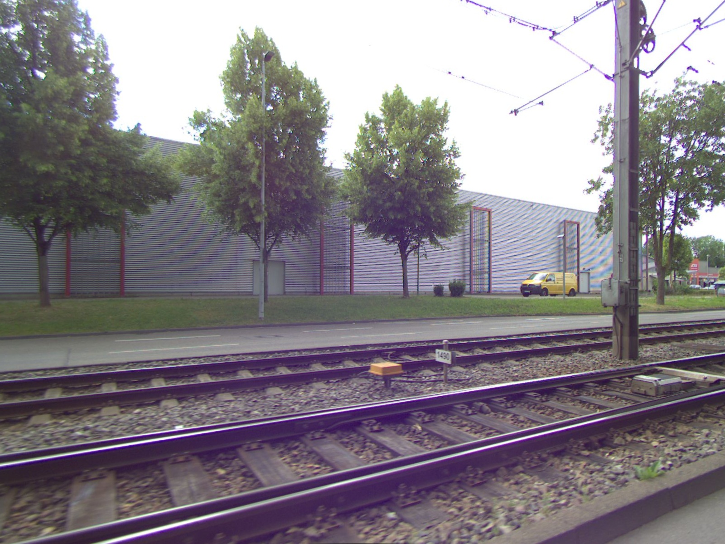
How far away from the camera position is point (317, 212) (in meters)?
25.1

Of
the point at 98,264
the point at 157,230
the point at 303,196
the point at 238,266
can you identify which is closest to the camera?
the point at 303,196

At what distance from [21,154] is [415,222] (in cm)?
1973

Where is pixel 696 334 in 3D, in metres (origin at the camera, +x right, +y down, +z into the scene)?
(8.95, 1.62, 11.90)

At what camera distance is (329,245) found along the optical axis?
32.5 metres

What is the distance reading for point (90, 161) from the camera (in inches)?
709

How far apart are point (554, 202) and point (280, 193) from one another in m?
35.6

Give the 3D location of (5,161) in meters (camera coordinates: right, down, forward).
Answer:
(-12.84, -3.81, 16.15)

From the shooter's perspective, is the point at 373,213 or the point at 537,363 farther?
the point at 373,213

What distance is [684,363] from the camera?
25.6 feet

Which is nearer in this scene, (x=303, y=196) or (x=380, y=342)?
(x=380, y=342)

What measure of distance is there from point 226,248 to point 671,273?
78.4 metres

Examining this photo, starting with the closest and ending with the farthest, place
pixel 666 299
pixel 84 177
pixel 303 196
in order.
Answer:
pixel 84 177 → pixel 303 196 → pixel 666 299

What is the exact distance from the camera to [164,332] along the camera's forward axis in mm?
14611

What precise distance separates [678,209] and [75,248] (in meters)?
35.8

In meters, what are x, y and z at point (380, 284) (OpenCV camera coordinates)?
(1.43, 0.91, 35.15)

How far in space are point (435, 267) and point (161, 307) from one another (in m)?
24.5

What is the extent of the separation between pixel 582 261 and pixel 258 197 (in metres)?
43.1

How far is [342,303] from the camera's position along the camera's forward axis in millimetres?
22999

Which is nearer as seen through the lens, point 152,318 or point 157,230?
point 152,318

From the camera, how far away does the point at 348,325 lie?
16815 mm

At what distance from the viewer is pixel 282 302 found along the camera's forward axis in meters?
22.4

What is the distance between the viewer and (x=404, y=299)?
2559 cm
